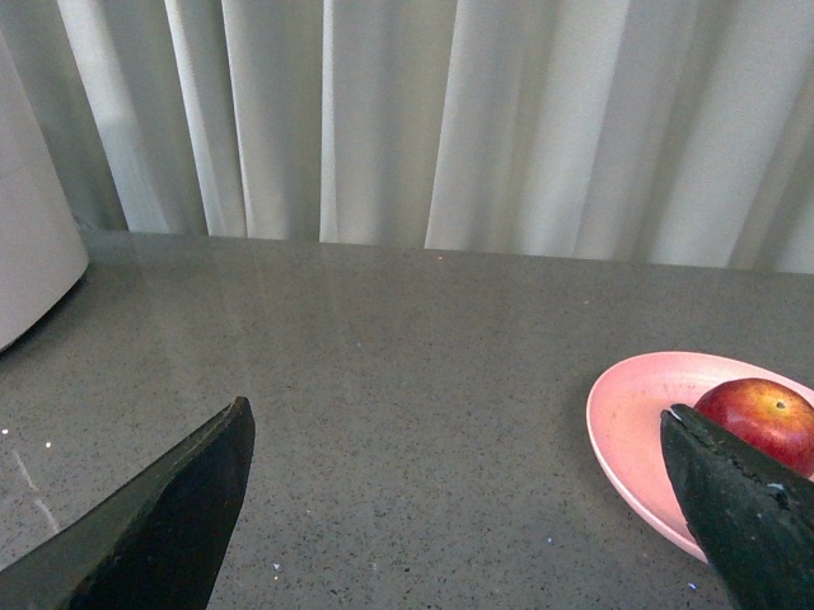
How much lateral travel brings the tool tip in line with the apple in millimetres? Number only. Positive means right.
234
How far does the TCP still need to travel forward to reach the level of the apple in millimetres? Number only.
185
